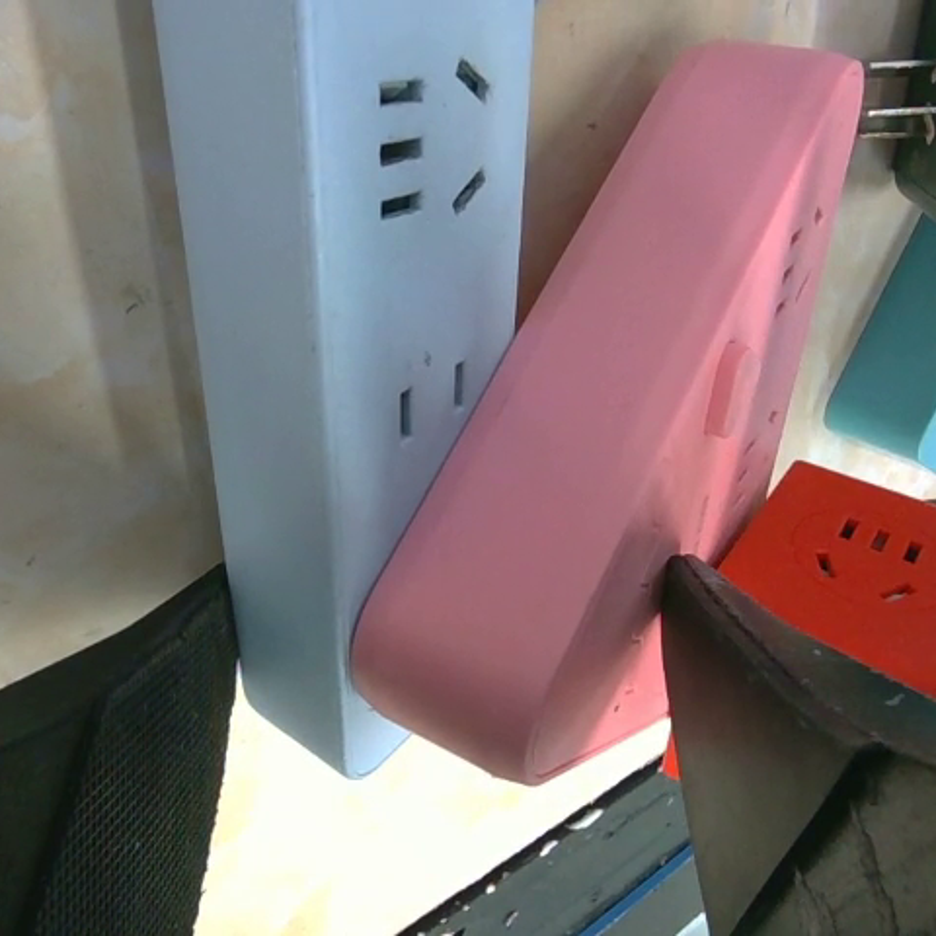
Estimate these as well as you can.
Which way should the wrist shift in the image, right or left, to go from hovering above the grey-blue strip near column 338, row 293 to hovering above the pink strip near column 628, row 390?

right

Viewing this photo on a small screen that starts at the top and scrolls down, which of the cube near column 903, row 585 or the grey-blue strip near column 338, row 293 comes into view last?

the cube

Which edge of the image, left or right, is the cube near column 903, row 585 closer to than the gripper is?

right

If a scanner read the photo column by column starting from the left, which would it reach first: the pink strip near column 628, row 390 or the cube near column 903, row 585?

the pink strip

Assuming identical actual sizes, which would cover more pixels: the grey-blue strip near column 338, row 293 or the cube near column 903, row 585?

the grey-blue strip

